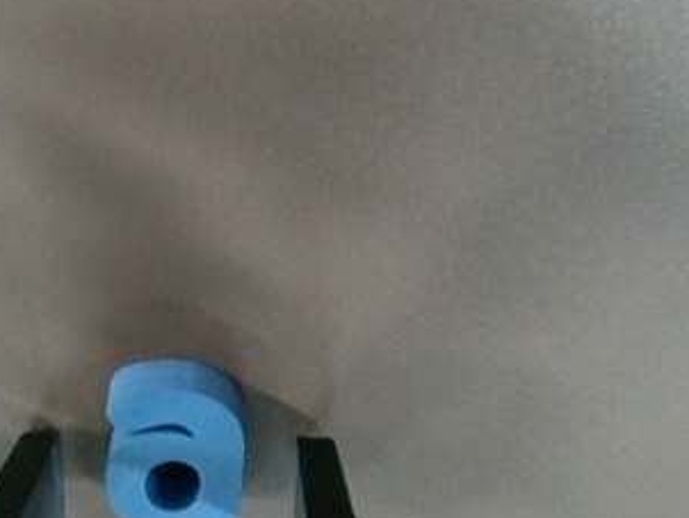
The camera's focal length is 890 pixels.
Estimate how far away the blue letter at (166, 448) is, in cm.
14.7
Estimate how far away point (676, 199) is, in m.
0.14
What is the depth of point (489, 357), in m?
0.15
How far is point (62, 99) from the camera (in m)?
0.13
